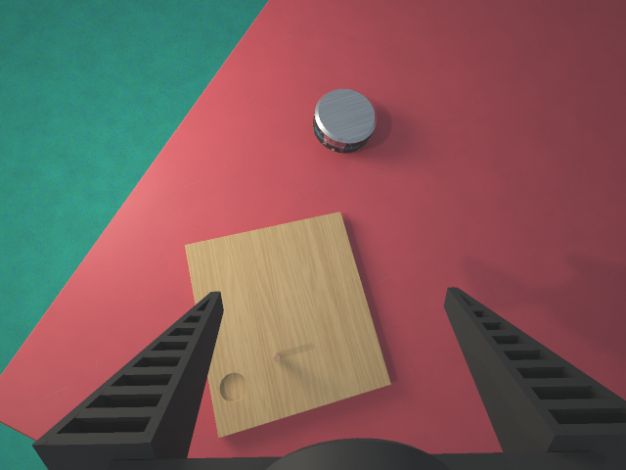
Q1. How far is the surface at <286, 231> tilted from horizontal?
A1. 0 deg

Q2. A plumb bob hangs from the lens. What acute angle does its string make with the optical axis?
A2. 17 deg

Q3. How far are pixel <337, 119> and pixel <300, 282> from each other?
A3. 0.22m

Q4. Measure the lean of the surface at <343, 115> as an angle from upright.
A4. 90 deg

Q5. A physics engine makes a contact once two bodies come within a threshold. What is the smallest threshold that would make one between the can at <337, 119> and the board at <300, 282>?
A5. 0.09m

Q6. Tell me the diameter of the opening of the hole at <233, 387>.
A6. 0.03m

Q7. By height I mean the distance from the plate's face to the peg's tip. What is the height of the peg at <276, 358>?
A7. 0.04m

